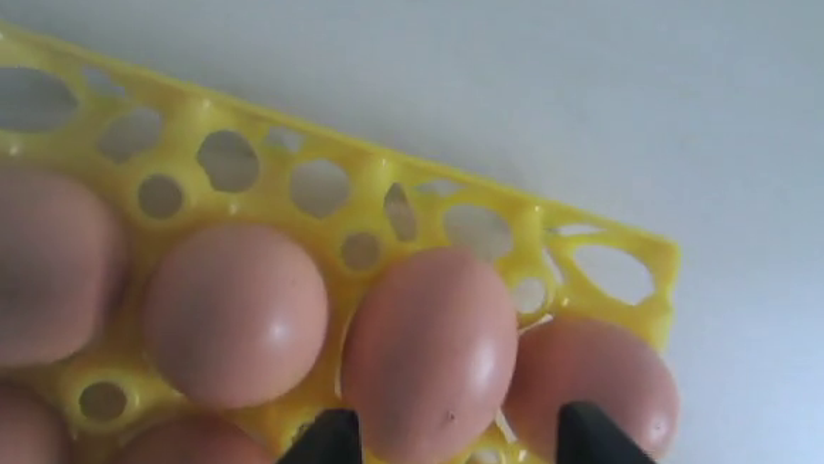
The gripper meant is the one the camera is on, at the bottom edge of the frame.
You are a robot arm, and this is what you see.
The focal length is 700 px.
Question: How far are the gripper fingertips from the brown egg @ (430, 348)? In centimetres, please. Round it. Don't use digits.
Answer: three centimetres

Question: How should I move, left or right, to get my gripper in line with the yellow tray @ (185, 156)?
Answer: left

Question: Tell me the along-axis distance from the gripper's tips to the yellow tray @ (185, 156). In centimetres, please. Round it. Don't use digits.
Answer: six centimetres

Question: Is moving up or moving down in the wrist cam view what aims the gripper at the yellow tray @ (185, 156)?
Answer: up

